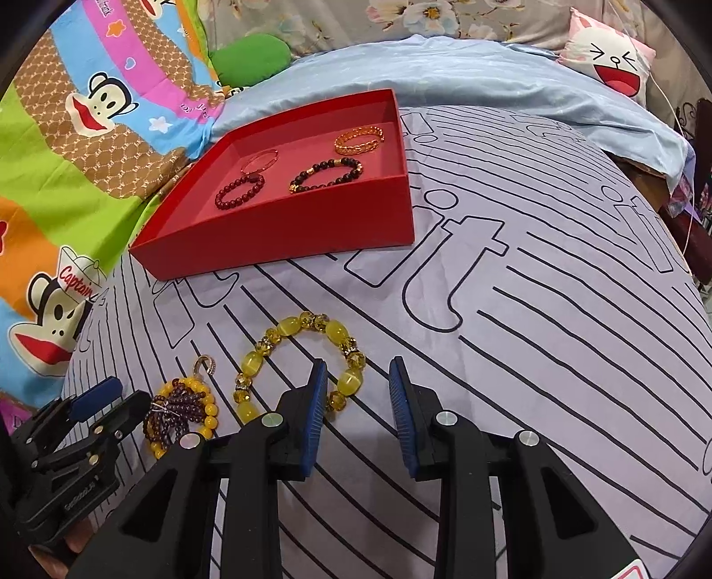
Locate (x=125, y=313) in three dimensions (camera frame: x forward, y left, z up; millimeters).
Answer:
(213, 242, -14)

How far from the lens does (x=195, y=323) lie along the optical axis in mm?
178

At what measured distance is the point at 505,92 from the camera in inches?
12.55

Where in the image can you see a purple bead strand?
(187,409)

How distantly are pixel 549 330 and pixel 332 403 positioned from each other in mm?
117

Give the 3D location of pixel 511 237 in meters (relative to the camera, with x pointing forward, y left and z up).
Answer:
(0.156, -0.100, 0.041)

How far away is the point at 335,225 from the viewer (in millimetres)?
156

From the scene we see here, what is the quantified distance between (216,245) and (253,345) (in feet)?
0.256

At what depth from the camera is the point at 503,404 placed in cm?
10.6

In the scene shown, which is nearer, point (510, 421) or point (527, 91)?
point (510, 421)

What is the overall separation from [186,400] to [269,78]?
3.762 ft

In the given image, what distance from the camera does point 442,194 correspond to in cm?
19.2

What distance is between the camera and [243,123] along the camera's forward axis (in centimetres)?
43.5

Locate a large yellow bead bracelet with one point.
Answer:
(293, 329)

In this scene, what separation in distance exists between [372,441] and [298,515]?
0.052 meters

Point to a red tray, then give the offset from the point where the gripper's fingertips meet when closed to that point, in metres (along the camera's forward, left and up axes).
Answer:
[285, 232], offset (0.033, 0.046, 0.078)

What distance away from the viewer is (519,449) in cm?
6.1

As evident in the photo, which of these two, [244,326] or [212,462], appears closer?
[212,462]

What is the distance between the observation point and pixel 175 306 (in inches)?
7.67

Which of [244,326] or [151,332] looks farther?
[151,332]
